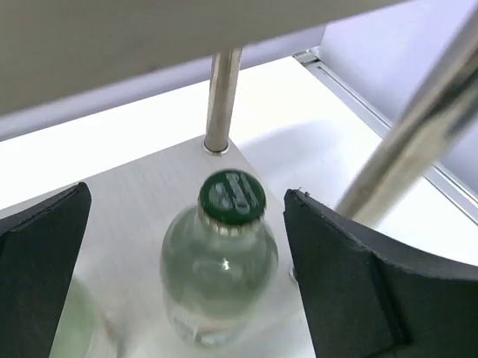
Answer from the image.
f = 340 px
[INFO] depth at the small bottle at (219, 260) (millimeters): 149
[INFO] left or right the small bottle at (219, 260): right
